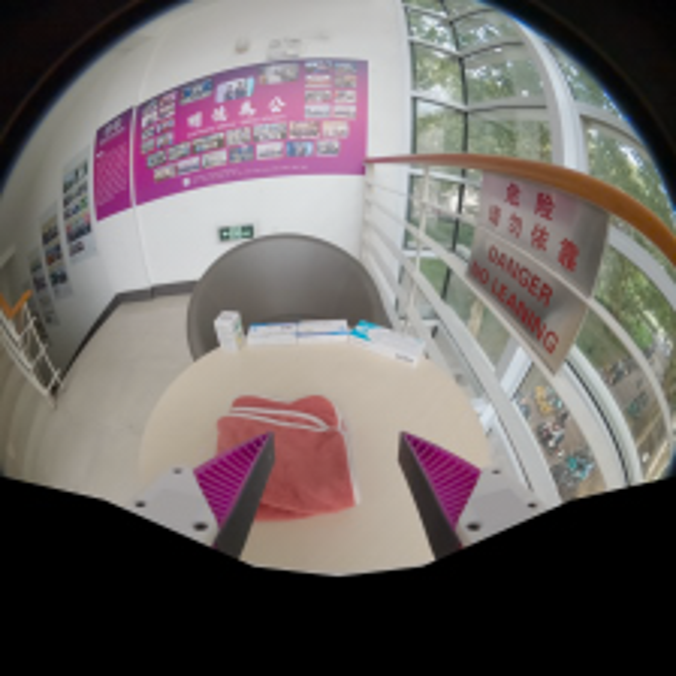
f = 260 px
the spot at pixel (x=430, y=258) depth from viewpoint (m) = 2.609
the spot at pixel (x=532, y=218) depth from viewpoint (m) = 0.363
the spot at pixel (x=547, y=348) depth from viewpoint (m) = 0.370
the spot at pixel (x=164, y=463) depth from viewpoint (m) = 0.315
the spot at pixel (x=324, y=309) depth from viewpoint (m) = 1.163
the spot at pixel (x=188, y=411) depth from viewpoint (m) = 0.406
